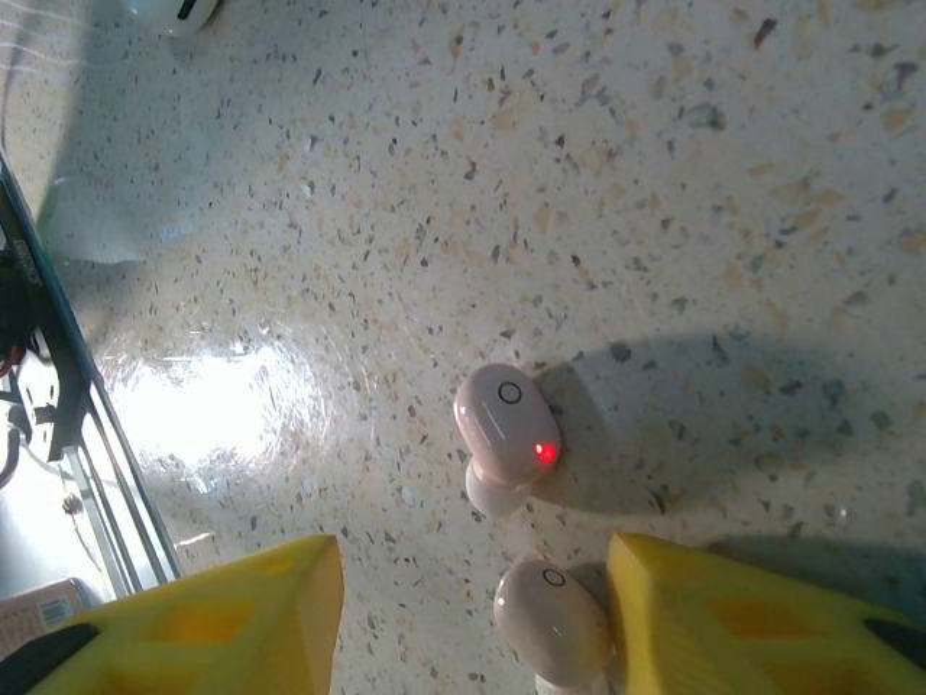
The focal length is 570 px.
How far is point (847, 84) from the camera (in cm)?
6.9
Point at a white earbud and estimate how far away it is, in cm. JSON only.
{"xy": [507, 423], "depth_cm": 9.3}
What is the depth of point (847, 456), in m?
0.072
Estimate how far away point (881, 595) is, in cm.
7.1
